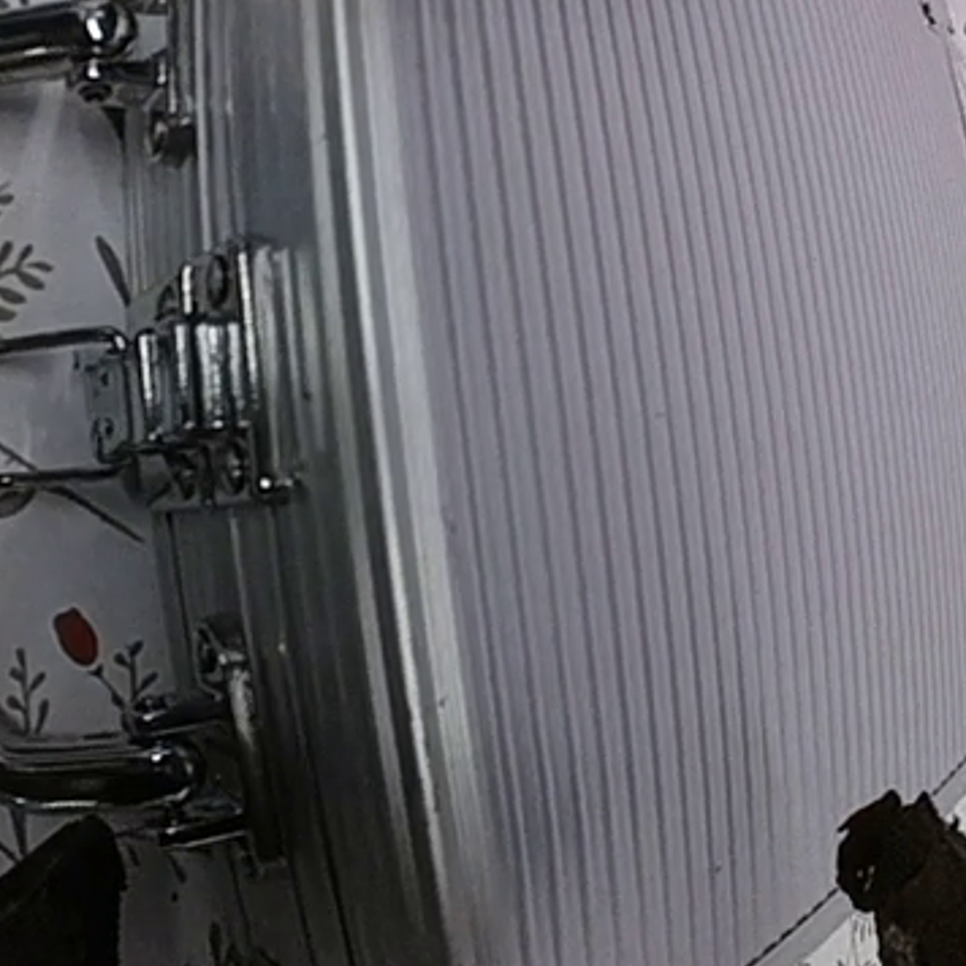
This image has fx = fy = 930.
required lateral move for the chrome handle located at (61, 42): Left
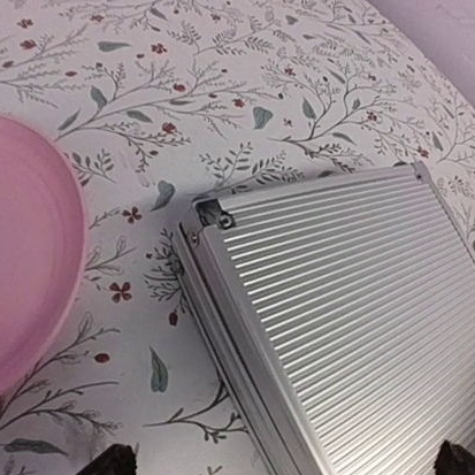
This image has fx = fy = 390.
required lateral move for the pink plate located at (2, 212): Left
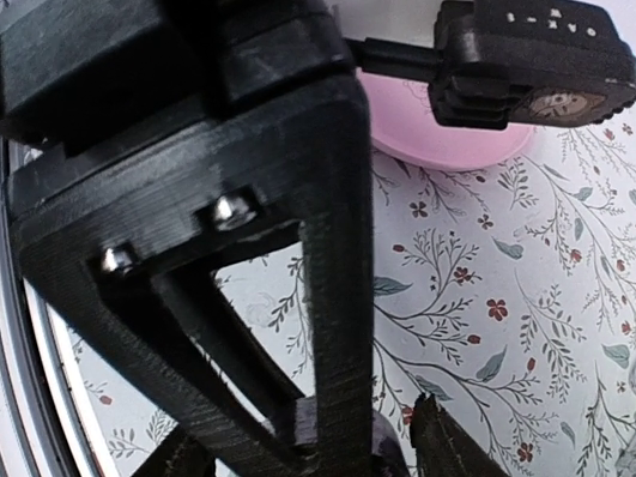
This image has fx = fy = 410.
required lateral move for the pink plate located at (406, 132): Right
